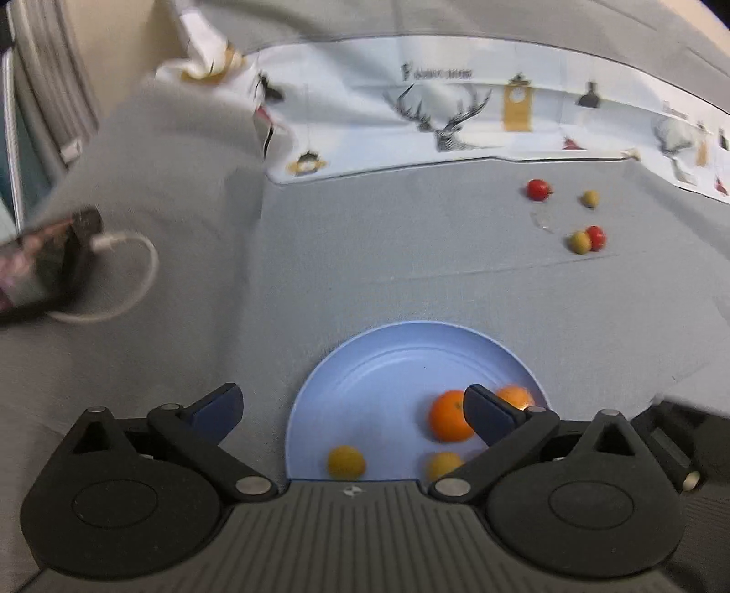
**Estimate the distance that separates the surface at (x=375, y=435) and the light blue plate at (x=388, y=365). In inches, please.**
2.3in

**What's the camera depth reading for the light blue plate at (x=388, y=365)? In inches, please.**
10.4in

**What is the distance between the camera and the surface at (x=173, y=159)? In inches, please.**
9.8in

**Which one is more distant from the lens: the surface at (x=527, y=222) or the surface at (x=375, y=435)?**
the surface at (x=527, y=222)

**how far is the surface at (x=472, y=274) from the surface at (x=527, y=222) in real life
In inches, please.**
5.1in

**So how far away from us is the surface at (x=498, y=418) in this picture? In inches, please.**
4.2in

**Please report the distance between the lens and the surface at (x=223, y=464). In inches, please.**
2.6in

